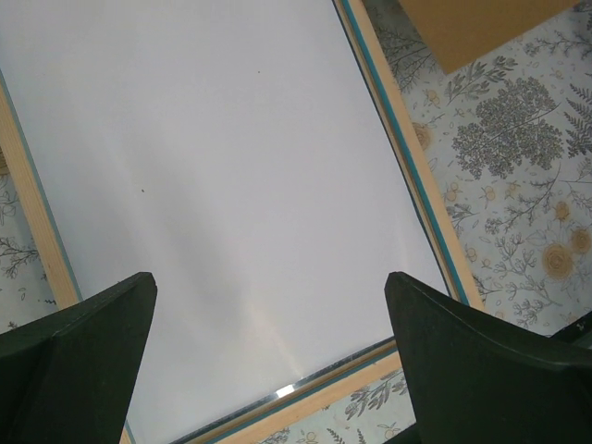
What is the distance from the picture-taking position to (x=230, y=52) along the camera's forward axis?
36.1 cm

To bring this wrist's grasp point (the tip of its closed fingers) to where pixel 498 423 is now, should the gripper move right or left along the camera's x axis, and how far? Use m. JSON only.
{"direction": "right", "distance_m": 0.047}

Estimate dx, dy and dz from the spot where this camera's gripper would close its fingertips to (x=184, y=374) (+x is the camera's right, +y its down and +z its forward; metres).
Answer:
(-0.081, 0.102, 0.165)

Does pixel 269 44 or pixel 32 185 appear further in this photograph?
pixel 269 44

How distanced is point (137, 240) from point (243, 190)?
0.322ft

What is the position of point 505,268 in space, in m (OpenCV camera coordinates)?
(0.213, 0.048, 0.413)

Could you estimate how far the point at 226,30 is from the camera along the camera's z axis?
0.362 metres

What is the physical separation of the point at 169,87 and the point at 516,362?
34.0 centimetres

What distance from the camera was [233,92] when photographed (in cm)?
35.7

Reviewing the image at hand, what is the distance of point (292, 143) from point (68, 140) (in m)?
0.188

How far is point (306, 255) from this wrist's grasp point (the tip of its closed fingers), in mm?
208

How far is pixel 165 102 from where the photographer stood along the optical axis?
33.8 cm

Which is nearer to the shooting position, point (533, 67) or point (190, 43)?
point (190, 43)

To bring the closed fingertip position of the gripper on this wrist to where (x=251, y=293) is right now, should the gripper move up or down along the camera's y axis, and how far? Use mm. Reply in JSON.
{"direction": "down", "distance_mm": 41}

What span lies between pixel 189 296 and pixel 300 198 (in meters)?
0.129

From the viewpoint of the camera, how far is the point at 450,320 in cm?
9.7

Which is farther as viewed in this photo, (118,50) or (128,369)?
(118,50)

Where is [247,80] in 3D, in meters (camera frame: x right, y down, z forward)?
(-0.045, -0.129, 0.362)

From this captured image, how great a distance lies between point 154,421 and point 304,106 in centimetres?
29.8

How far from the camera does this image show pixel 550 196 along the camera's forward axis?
0.442 metres

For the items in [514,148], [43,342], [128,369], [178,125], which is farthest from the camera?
[514,148]

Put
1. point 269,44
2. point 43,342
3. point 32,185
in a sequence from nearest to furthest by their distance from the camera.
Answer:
point 43,342
point 32,185
point 269,44

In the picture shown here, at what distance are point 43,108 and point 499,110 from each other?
0.444 m

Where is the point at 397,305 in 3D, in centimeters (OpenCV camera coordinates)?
(3.5, 2.9, 13.8)

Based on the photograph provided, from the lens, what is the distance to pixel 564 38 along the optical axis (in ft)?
1.571

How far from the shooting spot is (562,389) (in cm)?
6.0

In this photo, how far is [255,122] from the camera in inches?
14.13
